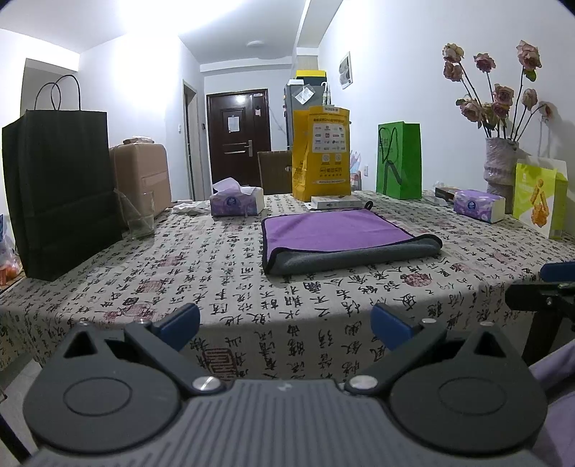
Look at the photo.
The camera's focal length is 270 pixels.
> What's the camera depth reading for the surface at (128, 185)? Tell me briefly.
Roughly 0.600 m from the viewpoint.
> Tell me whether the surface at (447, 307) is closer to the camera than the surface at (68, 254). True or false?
true
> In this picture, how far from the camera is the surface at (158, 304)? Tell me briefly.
Its depth is about 0.307 m.
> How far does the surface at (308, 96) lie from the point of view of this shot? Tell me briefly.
Roughly 3.092 m.
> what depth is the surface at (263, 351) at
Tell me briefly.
0.280 m, roughly.
